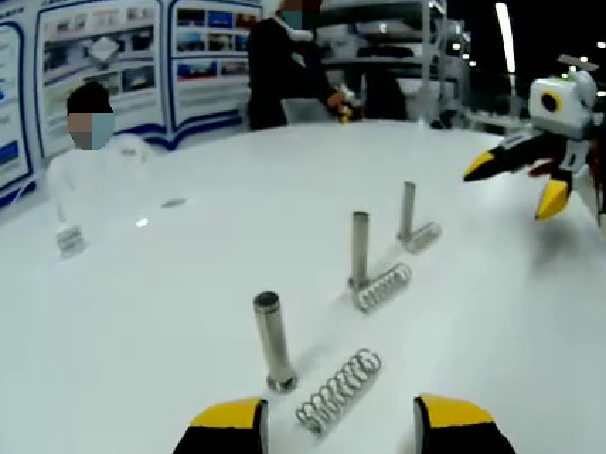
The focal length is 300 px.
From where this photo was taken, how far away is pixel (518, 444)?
87mm
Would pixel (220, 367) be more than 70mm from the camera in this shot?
yes
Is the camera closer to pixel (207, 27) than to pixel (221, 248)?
no
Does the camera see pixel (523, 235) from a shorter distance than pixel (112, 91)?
yes
